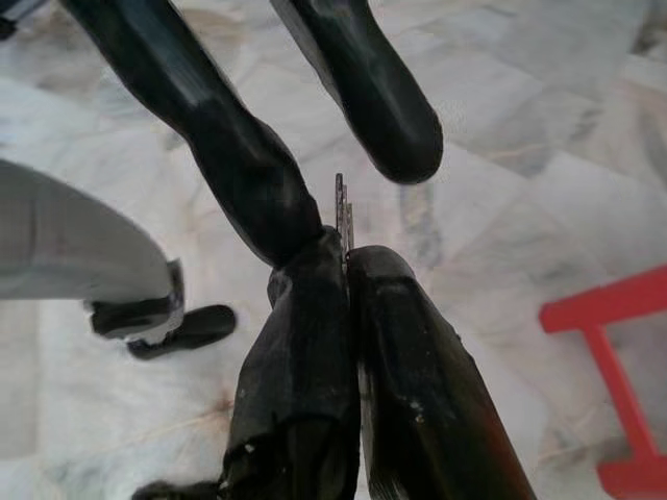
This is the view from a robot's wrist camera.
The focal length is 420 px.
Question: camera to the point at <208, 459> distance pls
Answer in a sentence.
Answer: The range from the camera to the point at <208, 459> is 26 in.

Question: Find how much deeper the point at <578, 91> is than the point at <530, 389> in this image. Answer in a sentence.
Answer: Relative to the point at <530, 389>, the point at <578, 91> is further back by 10 in.

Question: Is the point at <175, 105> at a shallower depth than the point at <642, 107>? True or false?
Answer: true

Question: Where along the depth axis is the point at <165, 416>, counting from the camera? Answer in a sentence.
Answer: The range from the camera to the point at <165, 416> is 27 in.

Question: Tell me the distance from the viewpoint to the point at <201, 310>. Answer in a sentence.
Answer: In this image, the depth of the point at <201, 310> is roughly 29 in.

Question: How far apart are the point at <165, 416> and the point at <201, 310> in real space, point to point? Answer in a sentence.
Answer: The direct distance between the point at <165, 416> and the point at <201, 310> works out to 7 in.

